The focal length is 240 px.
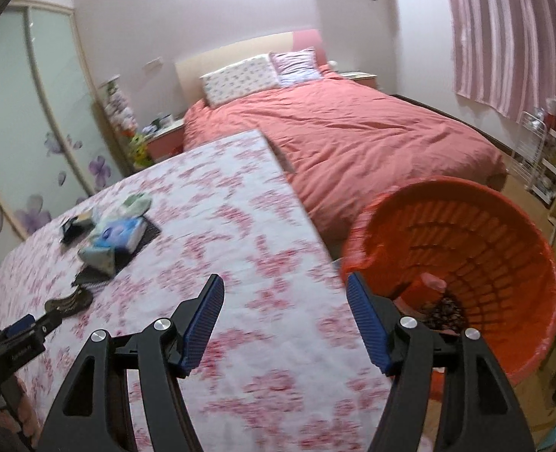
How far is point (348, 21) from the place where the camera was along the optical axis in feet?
5.821

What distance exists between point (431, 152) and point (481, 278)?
636 mm

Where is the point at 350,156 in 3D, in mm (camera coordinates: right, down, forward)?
(255, -243, 773)

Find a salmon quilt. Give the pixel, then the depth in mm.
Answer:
(363, 138), 890 mm

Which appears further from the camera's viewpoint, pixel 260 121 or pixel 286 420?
pixel 260 121

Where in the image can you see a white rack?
(534, 153)

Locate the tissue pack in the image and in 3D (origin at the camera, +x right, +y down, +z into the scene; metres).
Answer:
(112, 237), at (-0.226, 0.017, 0.263)

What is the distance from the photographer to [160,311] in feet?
0.656

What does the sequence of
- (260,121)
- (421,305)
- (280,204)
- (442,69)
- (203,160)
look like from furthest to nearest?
(442,69)
(260,121)
(203,160)
(421,305)
(280,204)

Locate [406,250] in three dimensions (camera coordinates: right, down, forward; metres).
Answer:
(0.201, 0.040, 0.330)

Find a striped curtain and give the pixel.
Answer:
(515, 35)

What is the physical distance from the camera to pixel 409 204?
0.916 ft

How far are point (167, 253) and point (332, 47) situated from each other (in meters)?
2.687

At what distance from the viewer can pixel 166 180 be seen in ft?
1.302

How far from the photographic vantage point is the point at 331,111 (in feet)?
4.037

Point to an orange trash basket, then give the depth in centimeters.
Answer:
(477, 237), 26.0 centimeters

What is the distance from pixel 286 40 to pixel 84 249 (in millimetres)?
2400

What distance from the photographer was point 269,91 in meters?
1.808

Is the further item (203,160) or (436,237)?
(203,160)

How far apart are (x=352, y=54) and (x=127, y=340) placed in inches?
115.91

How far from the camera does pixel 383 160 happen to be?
73.0 cm

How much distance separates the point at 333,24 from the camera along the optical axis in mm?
1778
